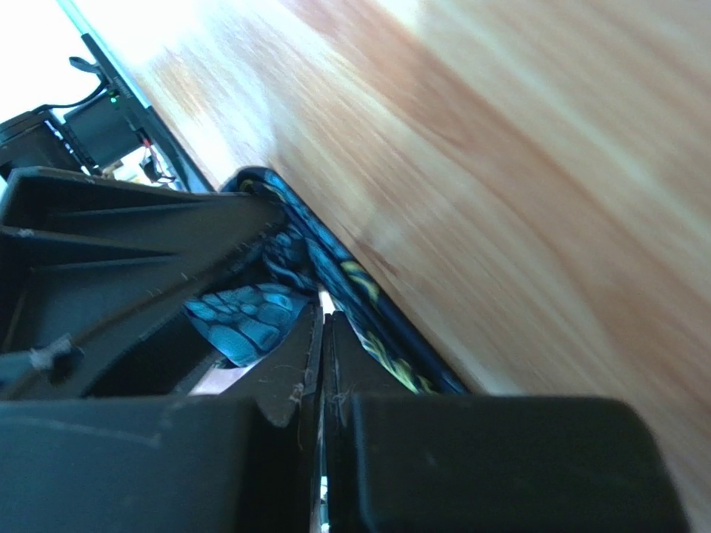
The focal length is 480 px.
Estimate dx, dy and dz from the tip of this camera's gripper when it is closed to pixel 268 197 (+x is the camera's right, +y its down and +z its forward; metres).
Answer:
(-0.019, -0.040, 0.008)

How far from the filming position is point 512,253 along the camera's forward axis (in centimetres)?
6.6

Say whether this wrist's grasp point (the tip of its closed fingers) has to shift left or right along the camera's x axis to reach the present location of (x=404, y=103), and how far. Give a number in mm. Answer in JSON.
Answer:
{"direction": "right", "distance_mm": 17}

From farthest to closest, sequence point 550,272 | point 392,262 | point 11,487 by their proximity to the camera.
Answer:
point 392,262, point 550,272, point 11,487

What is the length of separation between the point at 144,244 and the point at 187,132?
0.595 feet

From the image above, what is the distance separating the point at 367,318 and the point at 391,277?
0.77 inches

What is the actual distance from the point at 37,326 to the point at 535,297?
12.2 centimetres

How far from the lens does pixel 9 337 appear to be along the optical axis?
0.12 metres

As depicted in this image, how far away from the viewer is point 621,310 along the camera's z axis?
0.06m

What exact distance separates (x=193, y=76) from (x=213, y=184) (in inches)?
6.34

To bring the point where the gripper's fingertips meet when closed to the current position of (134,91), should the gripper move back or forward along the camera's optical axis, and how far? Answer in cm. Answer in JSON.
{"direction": "forward", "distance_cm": 27.6}

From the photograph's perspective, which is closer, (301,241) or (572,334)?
(572,334)

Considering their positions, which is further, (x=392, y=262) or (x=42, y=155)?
(x=42, y=155)

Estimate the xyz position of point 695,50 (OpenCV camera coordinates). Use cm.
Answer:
(2.2, -1.4, 3.3)

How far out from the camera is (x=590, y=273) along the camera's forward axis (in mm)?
55

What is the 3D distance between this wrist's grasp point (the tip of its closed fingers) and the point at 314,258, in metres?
0.02

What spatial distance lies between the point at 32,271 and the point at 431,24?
13.1 cm

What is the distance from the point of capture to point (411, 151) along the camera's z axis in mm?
73

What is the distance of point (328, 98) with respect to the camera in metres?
0.09

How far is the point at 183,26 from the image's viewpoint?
143 mm

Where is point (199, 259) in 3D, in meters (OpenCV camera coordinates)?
(-0.046, -0.002, 0.137)

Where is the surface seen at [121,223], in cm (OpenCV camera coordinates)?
(-7.3, -1.3, 14.4)

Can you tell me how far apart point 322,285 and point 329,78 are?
83 mm

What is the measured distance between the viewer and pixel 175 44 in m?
0.17

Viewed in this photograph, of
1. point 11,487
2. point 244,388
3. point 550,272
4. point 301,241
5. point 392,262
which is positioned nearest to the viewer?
point 11,487

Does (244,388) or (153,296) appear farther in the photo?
(153,296)

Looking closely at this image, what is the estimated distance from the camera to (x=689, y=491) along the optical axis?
0.213 ft
